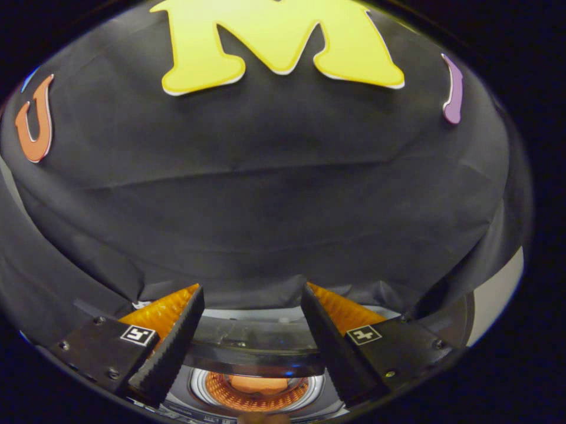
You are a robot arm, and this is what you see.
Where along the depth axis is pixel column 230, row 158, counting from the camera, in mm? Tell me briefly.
The range from the camera to pixel column 230, row 158 is 293 mm.

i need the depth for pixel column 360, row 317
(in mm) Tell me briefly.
The distance from the camera to pixel column 360, row 317 is 92 mm.

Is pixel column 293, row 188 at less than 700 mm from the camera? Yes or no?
yes

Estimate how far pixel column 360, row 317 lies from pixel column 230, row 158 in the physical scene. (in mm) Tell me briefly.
As the crow flies, pixel column 230, row 158 to pixel column 360, row 317 is 299 mm.

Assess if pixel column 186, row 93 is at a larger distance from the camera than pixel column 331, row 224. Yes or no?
no

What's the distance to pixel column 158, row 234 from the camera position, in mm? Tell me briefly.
The estimated depth of pixel column 158, row 234 from the camera is 407 mm.

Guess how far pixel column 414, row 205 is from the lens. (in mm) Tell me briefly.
The z-distance from the camera to pixel column 414, row 205 is 414 mm.

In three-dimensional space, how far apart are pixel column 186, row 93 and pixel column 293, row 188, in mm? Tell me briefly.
The Euclidean distance from pixel column 186, row 93 to pixel column 293, row 188 measures 268 mm.

